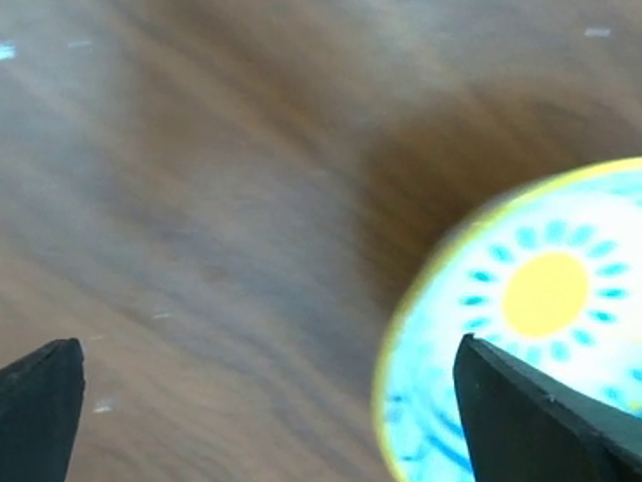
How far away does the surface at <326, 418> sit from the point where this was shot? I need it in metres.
0.245 metres
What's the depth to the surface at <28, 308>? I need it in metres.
0.213 metres
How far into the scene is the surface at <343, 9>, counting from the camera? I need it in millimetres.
188 millimetres
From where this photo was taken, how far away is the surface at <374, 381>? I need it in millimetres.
240 millimetres
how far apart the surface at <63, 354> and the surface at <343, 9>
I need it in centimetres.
11.7 centimetres
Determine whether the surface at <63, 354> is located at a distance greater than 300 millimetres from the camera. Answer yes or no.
No
